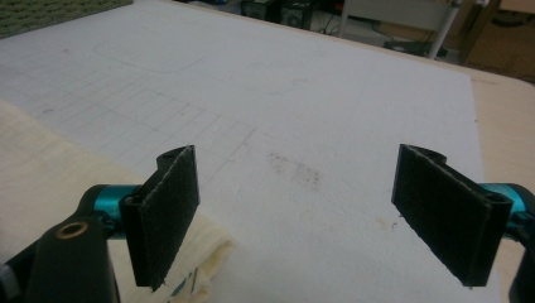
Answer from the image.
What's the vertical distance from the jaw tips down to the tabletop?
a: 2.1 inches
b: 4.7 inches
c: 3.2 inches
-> c
